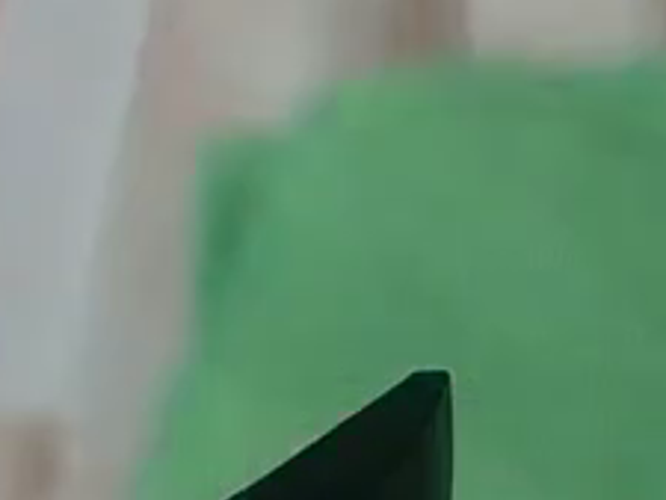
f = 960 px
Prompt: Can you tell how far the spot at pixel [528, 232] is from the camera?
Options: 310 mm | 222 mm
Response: 222 mm

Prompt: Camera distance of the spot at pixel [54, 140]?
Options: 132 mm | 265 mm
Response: 265 mm

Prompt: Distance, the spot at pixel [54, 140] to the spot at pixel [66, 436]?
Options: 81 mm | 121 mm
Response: 81 mm

